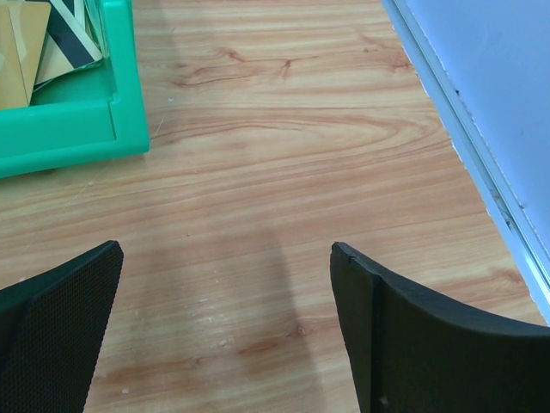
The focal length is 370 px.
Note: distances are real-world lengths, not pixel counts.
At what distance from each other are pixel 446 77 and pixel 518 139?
3.50 inches

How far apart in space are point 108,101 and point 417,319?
0.151 meters

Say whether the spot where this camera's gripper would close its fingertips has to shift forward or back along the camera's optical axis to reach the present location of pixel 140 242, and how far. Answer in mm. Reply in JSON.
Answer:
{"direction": "forward", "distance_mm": 38}

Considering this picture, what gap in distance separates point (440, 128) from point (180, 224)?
196mm

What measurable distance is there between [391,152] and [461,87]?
15.7 cm

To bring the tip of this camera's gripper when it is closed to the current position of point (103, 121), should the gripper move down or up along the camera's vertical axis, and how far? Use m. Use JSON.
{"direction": "up", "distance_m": 0.058}

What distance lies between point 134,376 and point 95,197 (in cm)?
9.2

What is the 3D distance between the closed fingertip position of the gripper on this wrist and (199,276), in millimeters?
47

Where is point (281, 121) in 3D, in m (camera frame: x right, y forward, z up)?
(0.004, 0.240, 0.055)

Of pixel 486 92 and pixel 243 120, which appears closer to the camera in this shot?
pixel 243 120

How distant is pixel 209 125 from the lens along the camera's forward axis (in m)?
0.224

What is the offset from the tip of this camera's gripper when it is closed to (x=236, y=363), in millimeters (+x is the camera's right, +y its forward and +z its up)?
(2, 28, -56)

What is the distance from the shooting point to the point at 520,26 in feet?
0.980

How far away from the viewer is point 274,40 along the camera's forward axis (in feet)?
0.877

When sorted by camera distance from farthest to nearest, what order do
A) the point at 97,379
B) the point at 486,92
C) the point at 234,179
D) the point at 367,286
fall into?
the point at 486,92, the point at 234,179, the point at 97,379, the point at 367,286

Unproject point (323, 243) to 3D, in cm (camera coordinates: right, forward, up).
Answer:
(2.7, 21.3, -2.1)

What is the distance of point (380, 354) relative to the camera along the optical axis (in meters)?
0.102

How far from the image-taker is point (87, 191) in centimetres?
18.8

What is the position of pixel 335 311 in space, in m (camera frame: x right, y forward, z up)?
(0.031, 0.199, -0.056)

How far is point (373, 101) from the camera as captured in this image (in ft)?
0.880

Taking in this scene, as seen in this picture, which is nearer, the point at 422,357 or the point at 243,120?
the point at 422,357

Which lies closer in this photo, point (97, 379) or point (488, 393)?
point (488, 393)

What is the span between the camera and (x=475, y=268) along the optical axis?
0.234 m

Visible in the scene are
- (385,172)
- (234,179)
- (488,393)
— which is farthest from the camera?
(385,172)

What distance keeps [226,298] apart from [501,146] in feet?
0.918

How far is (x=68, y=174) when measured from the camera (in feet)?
0.619

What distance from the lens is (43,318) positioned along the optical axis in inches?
3.39
